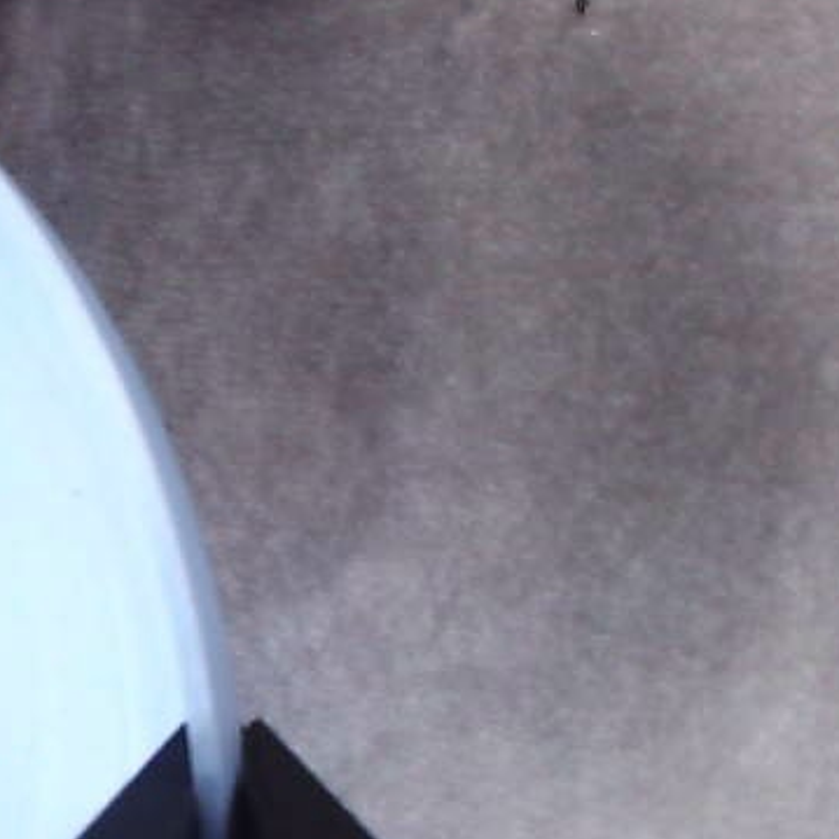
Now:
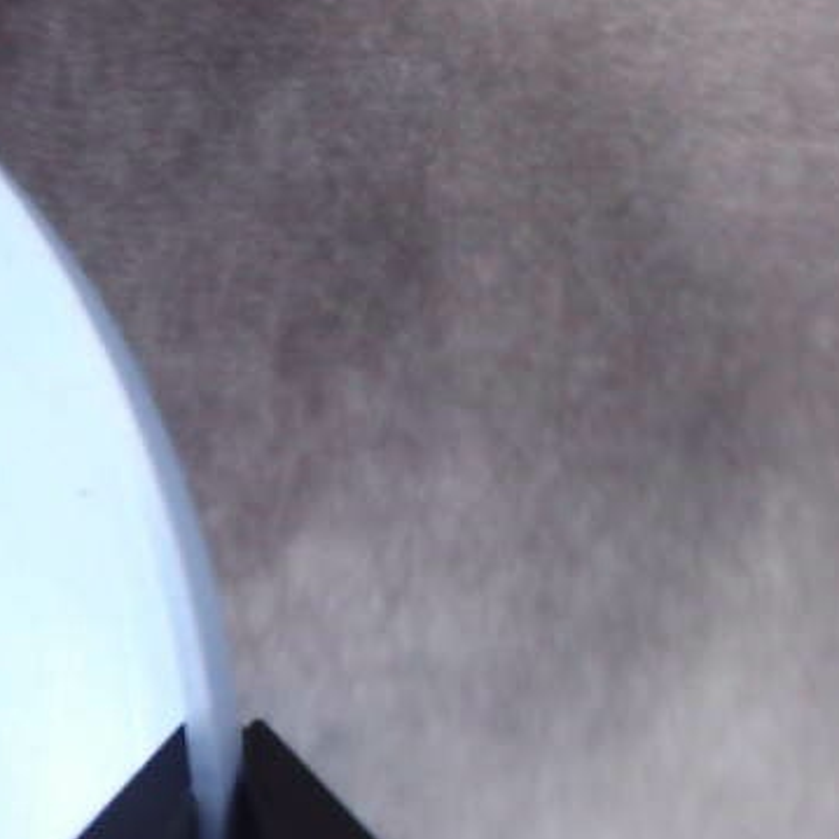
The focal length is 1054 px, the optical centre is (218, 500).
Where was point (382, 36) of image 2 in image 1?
[432, 117]
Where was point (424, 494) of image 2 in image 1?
[470, 519]
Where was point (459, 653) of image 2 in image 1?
[503, 665]
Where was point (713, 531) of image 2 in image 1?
[736, 549]
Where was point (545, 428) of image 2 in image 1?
[582, 458]
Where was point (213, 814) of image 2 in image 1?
on the gripper
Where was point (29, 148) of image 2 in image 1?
[109, 214]
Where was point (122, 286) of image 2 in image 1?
[193, 335]
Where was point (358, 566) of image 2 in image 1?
[409, 586]
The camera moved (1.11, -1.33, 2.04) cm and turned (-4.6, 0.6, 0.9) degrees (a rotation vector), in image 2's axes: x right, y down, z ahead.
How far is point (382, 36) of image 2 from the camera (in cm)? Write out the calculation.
Same point in image 1: (432, 117)
Lens distortion: small
With the camera's turn undone = (432, 117) rotated by (4.6, -0.6, -0.9) degrees = (421, 16)
Shift in x = 421 - 382 = 39 px
Pixels from centre = 421 - 218 = 203 px
Depth = (focal length × move right - pixels from centre × move ahead) / shift = (1054 × 1.11 - 203 × 2.04) / 39 = (1169.94 - 414.12) / 39 = 755.82 / 39 = 19.4 cm
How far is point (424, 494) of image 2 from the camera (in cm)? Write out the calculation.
Same point in image 1: (470, 519)
Lens distortion: small
With the camera's turn undone = (470, 519) rotated by (4.6, -0.6, -0.9) degrees = (458, 430)
Shift in y = 430 - 494 = -64 px
Pixels from centre = 430 - 500 = -70 px
Depth = (focal length × move down - pixels from centre × move ahead) / shift = (1054 × (-1.33) - (-70) × 2.04) / (-64) = (-1401.82 - (-142.8)) / (-64) = -1259.02 / (-64) = 19.7 cm
